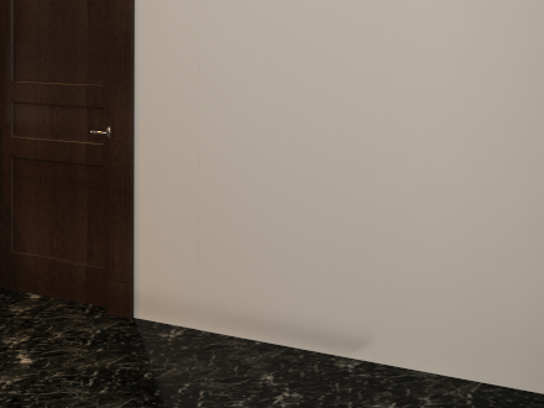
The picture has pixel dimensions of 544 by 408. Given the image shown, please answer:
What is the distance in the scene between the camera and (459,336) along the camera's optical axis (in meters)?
4.76

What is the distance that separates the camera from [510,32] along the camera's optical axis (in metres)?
4.44

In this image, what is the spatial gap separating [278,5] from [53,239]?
1.91 metres

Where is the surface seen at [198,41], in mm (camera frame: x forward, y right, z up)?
(5196, -353, 778)

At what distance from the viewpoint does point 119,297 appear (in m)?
5.62

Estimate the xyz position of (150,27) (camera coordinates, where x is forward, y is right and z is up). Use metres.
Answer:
(5.32, -0.60, 0.87)

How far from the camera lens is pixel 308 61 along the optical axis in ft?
16.1

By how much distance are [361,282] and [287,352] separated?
48 centimetres

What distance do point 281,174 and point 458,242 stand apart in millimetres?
881

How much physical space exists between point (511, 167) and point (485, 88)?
1.11 ft

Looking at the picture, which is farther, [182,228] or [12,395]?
[182,228]

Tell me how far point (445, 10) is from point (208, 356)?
6.11 feet

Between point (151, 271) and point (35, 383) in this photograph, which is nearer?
point (35, 383)

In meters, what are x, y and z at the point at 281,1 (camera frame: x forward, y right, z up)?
(4.94, 0.04, 0.92)

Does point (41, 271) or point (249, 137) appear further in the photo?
point (41, 271)

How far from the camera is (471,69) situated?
4.54 metres

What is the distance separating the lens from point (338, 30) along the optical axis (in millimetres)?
4817

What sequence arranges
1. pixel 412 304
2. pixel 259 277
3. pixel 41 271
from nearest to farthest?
pixel 412 304 < pixel 259 277 < pixel 41 271

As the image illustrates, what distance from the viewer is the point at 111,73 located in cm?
547

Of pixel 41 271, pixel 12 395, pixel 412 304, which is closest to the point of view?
pixel 12 395

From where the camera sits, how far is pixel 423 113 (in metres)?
4.68

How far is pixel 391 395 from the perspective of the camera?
4585 mm

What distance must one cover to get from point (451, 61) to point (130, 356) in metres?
1.93
